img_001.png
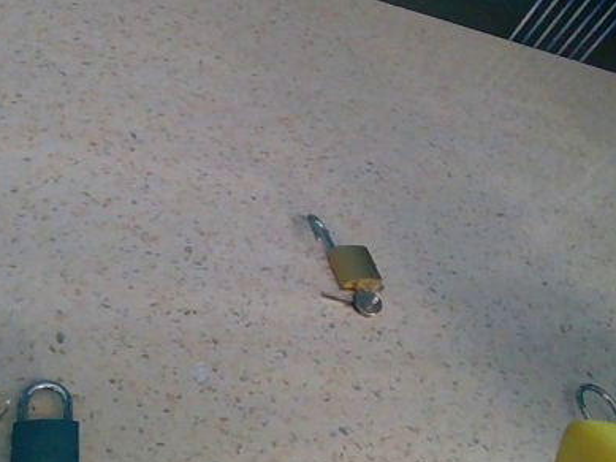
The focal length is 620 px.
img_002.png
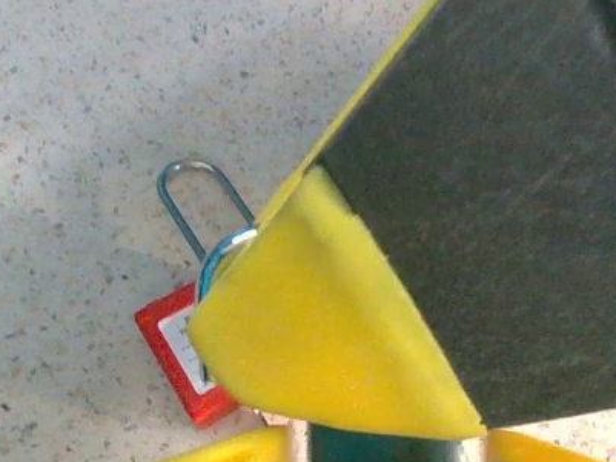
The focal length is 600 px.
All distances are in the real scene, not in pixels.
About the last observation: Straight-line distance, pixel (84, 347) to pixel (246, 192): 0.09 m.
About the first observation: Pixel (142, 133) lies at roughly 0.36 m from the camera.
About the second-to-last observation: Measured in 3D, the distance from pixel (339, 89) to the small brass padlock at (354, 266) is 0.19 m.
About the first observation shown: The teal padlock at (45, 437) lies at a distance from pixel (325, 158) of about 0.26 m.
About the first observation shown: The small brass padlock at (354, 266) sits 0.35 m from the camera.
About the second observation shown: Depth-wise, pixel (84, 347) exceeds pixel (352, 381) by 0.16 m.
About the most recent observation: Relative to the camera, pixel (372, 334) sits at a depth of 0.06 m.
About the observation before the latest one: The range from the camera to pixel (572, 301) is 0.44 m.
